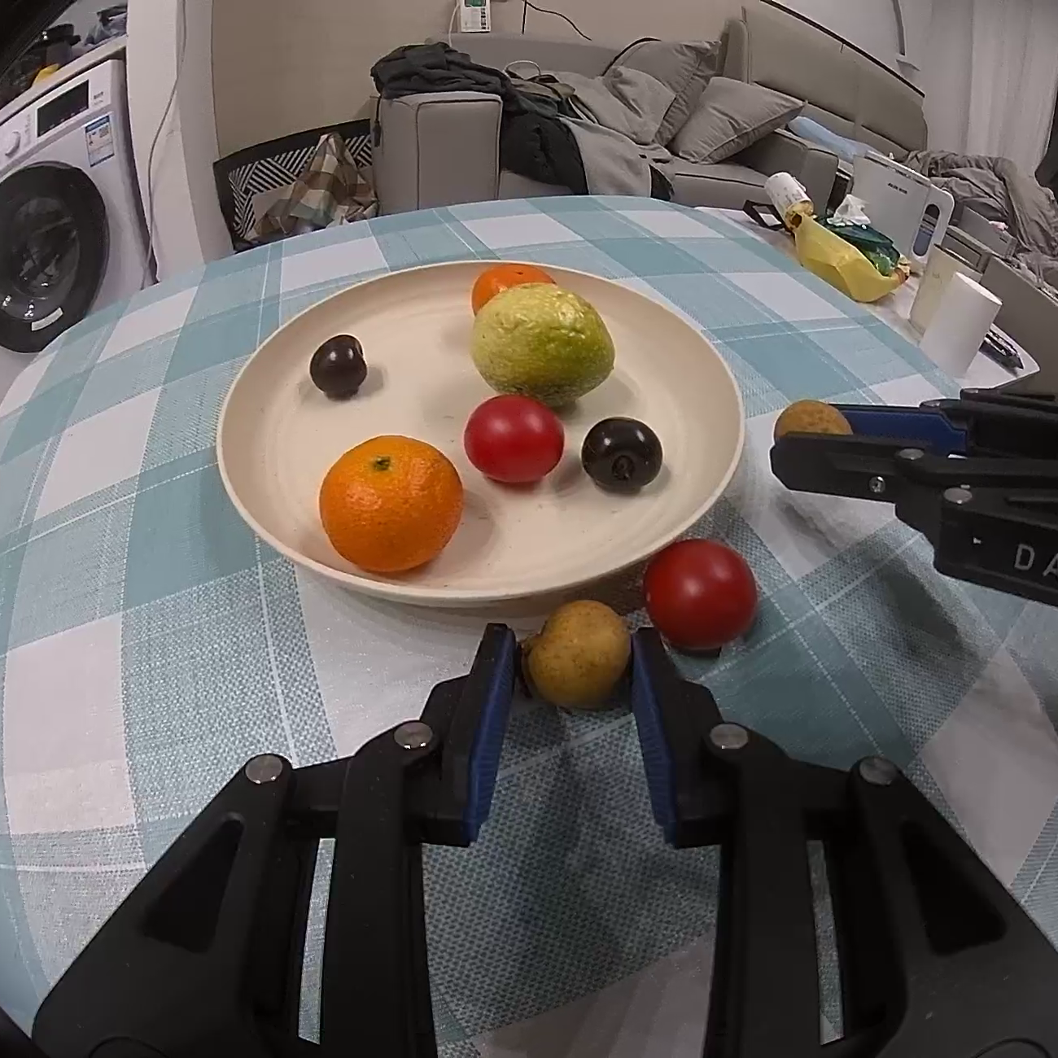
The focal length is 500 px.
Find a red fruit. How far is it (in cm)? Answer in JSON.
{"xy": [700, 592], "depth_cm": 13.8}
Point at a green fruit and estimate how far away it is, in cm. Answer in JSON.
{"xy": [542, 343], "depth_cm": 18.2}
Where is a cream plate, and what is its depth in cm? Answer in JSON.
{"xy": [546, 538], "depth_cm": 17.5}
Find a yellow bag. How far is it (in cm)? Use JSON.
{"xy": [822, 251], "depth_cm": 62.9}
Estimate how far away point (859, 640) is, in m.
0.16
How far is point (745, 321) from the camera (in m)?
0.32
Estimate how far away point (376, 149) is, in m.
1.16
